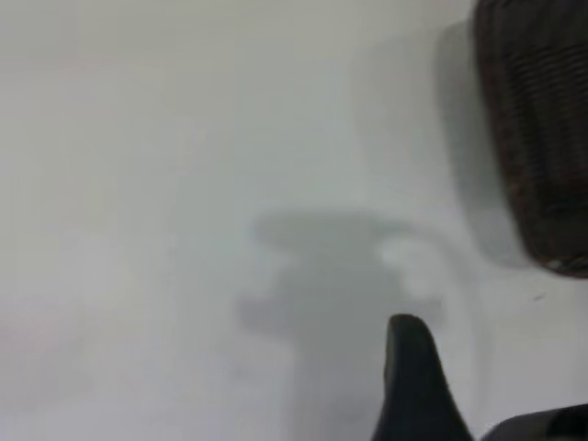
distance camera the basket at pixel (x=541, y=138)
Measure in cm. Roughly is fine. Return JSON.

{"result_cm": 44}

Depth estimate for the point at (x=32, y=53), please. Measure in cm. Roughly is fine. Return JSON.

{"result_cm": 48}

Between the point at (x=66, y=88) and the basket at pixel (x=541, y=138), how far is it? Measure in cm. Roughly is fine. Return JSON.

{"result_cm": 39}

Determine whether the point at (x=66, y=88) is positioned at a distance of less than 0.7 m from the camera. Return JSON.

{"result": true}

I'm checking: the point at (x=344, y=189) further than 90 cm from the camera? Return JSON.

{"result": false}

